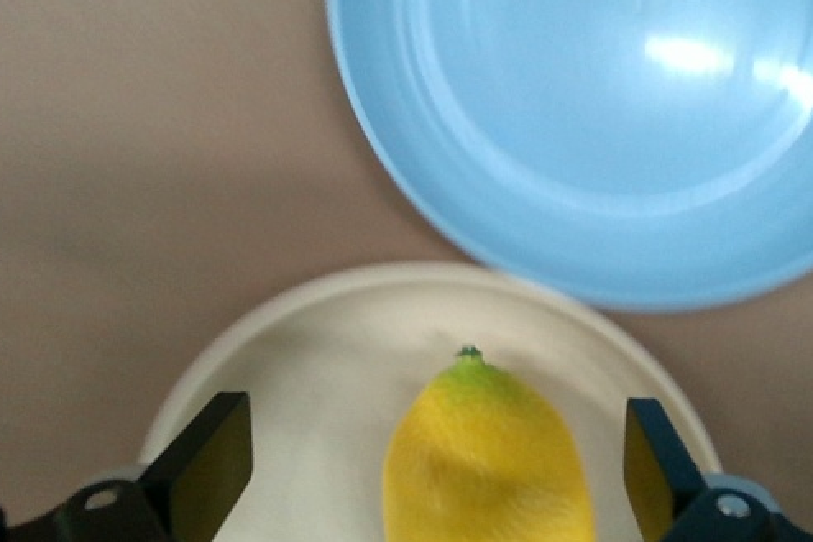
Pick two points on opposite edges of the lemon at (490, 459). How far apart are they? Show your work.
Physical size ≈ 5.9 cm
Endpoints: (383, 459), (580, 459)
Apparent size = 580 − 383 = 197 px
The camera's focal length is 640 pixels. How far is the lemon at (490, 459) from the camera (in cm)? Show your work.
Distance = focal length × physical size ÷ apparent size = 640 × 5.9 ÷ 197 = 19.2 cm
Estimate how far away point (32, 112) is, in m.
0.22
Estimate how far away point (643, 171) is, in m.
0.21
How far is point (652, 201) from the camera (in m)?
0.21
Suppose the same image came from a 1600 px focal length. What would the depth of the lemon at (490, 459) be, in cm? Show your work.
Distance = focal length × physical size ÷ apparent size = 1600 × 5.9 ÷ 197 = 47.9 cm
